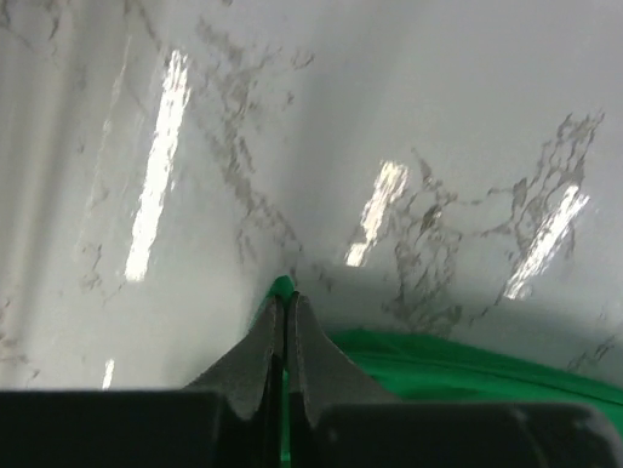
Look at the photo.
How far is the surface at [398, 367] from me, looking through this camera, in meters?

Estimated at 0.171 m.

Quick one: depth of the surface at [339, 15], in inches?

About 5.2 in.

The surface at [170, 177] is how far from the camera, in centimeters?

I'd say 14.8 cm.

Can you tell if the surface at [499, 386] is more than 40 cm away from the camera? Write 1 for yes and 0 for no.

0

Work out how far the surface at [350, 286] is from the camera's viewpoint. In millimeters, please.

I'd say 167 mm.

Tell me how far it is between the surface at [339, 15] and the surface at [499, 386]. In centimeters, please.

~14.1 cm

